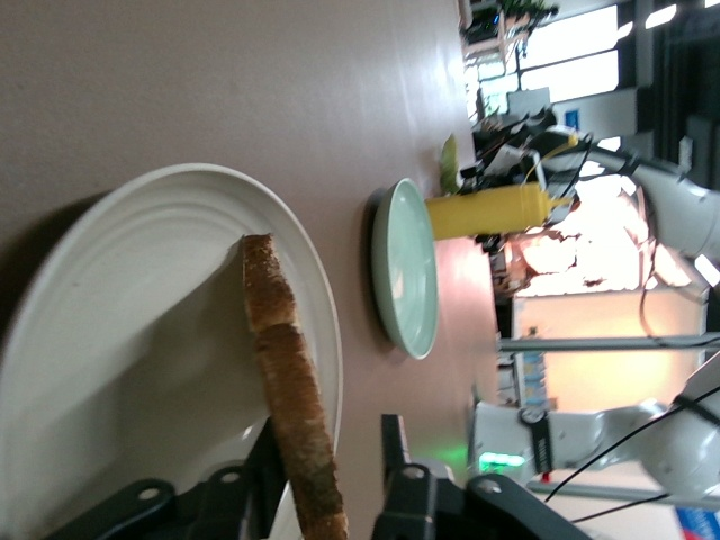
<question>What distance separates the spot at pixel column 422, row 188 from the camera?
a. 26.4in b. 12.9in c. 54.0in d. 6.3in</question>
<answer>a</answer>
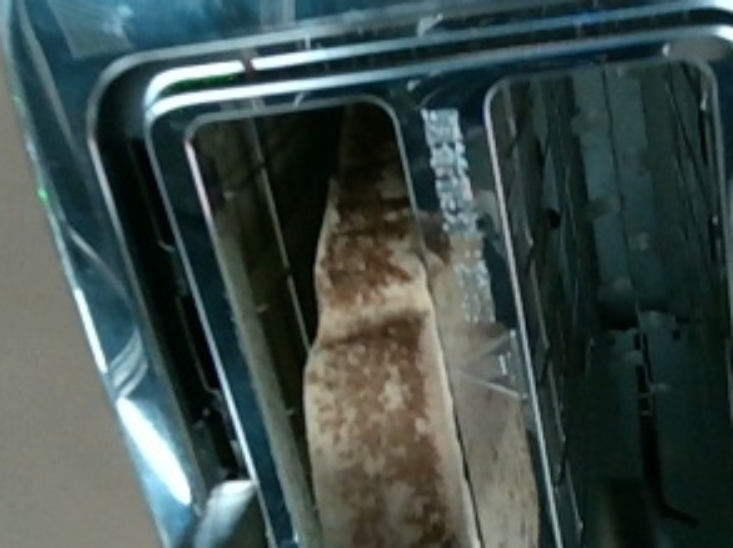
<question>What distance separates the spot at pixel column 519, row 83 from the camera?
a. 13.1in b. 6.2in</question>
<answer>b</answer>
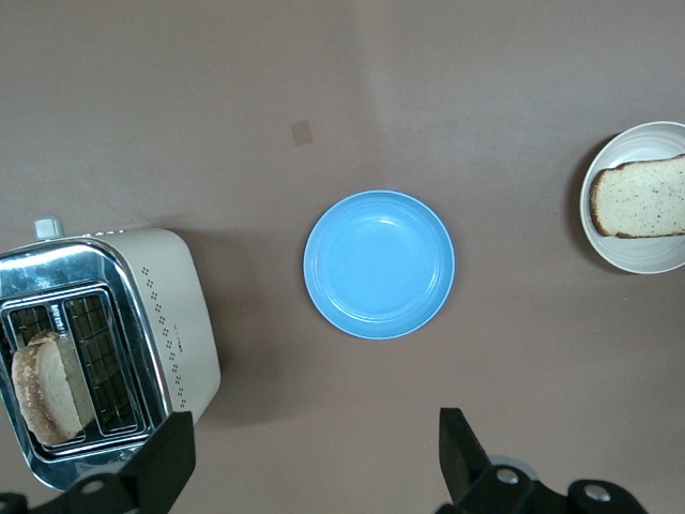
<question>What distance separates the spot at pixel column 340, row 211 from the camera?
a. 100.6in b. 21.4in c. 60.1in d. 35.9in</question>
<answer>b</answer>
